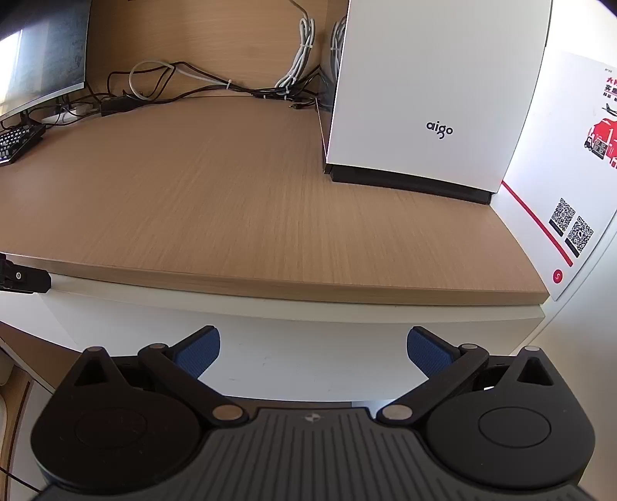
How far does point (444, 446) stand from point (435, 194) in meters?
0.263

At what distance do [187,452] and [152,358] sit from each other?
42 millimetres

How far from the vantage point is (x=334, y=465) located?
4.0 cm

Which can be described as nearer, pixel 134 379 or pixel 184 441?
pixel 184 441

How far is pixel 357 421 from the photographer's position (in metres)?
0.052

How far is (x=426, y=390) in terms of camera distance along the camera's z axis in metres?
0.062

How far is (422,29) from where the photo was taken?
0.150 m

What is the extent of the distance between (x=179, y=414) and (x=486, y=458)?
0.063m

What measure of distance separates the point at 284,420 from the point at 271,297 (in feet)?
0.404

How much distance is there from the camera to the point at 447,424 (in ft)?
0.154

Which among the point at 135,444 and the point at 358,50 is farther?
the point at 358,50

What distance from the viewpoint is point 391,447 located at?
0.043 metres

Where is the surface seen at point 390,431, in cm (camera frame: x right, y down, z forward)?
(1.7, 3.5, 4.8)

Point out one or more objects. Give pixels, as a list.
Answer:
- monitor (42,58)

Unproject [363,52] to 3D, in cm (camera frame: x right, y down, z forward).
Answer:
(4.2, -15.1, 16.9)

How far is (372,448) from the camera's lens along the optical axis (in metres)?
0.044

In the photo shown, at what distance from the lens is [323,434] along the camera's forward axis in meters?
0.048

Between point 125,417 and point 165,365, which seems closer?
point 125,417
